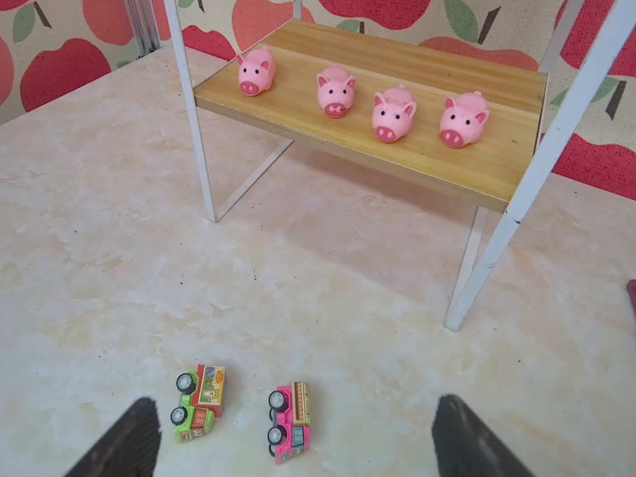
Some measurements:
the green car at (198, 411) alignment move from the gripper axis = Left: 7.2 cm, down: 18.0 cm
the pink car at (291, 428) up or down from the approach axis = Down
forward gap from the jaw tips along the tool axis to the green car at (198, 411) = 13.0 cm
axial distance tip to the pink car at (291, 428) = 11.8 cm
